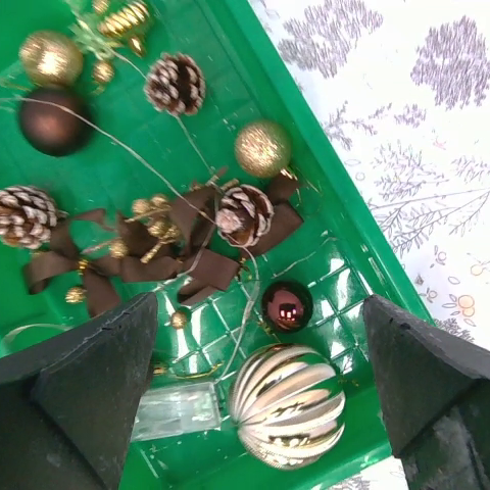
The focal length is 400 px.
From the camera's viewpoint, on which side of the dark red bauble @ (54, 132) is the gold glitter bauble @ (263, 145) not located: left or right?

Left

If someone meant to list the gold glitter bauble @ (263, 145) and the dark red bauble @ (54, 132) from right to left but mistakenly went left to right, which would they name first, the dark red bauble @ (54, 132) or the gold glitter bauble @ (263, 145)?

The dark red bauble

